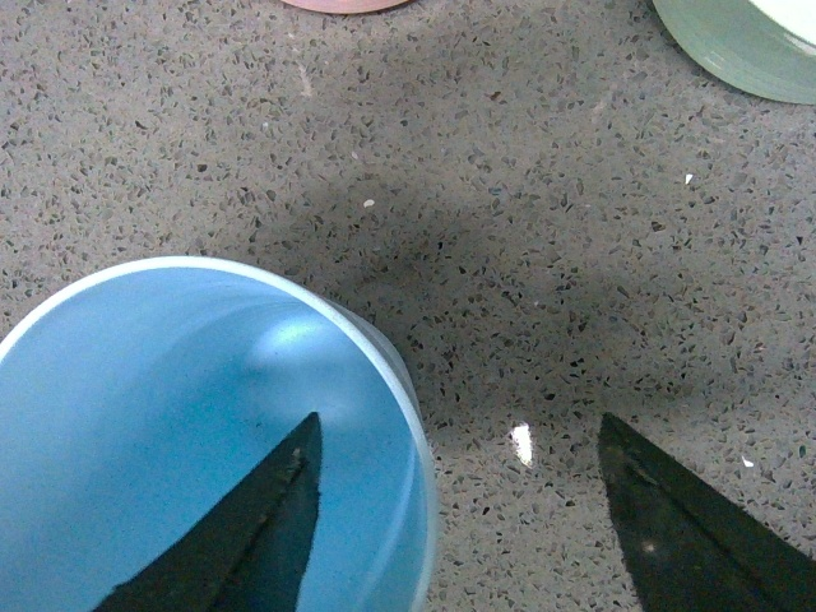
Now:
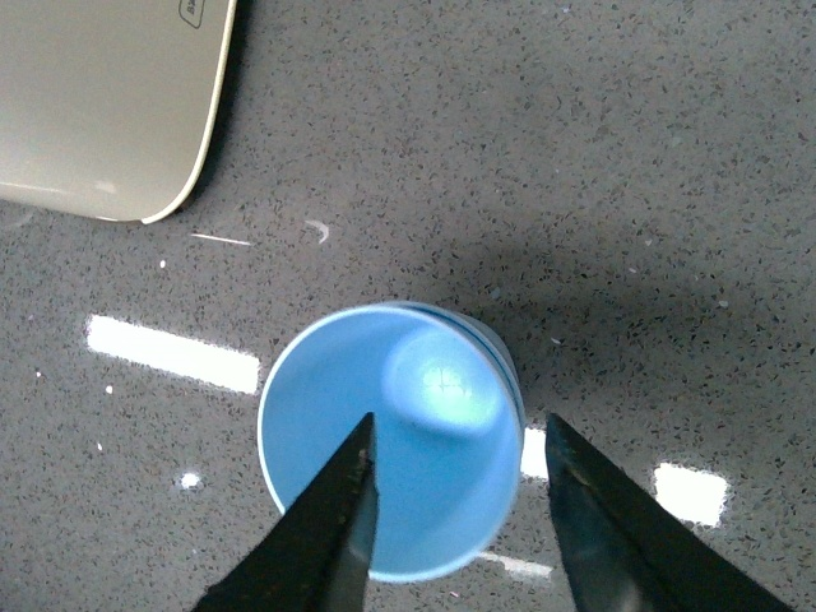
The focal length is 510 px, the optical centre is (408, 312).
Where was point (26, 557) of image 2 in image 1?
out of view
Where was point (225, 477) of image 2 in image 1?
out of view
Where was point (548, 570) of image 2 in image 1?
out of view
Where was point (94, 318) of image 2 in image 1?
out of view
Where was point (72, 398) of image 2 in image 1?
out of view
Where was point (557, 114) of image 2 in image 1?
out of view
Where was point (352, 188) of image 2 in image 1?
out of view
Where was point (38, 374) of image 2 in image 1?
out of view
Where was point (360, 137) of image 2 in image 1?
out of view
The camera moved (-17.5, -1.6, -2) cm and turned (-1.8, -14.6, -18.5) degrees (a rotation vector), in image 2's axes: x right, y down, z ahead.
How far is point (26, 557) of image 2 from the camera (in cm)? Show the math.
In image 1: out of view, so can't triangulate
Depth ≈ 33.3 cm
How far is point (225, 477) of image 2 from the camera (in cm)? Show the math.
In image 1: out of view, so can't triangulate
Depth ≈ 28.1 cm
